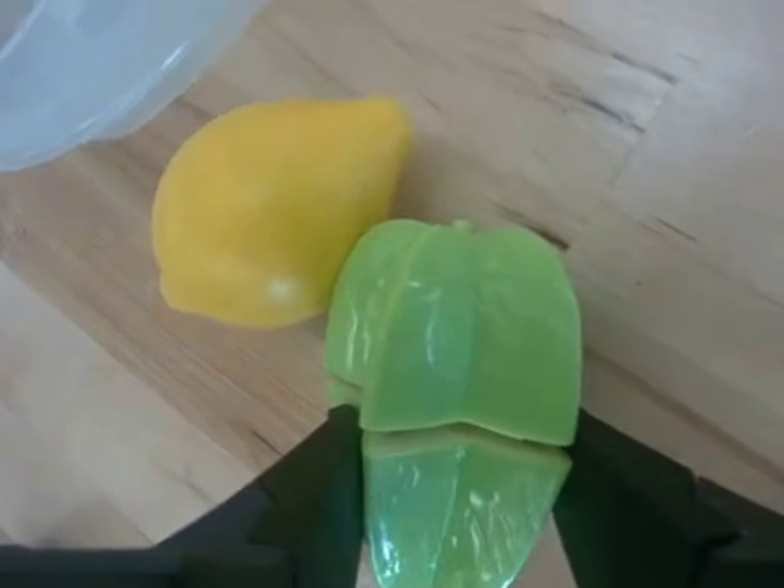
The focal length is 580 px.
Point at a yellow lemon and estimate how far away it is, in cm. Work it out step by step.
Position in the image: (275, 207)
Edge pixels: (152, 216), (387, 211)
Apparent size = sqrt((387 - 152)**2 + (216 - 211)**2) = 235 px
Physical size ~ 4.4 cm
Distance = focal length * physical size / apparent size = 580 * 4.4 / 235 = 10.9 cm
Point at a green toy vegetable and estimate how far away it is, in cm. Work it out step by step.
Position in the image: (452, 384)
Edge pixels: (359, 417), (576, 417)
Apparent size = 576 - 359 = 217 px
Physical size ~ 3.4 cm
Distance = focal length * physical size / apparent size = 580 * 3.4 / 217 = 9.1 cm
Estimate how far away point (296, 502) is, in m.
0.07
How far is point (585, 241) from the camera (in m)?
0.12
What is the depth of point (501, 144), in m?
0.12
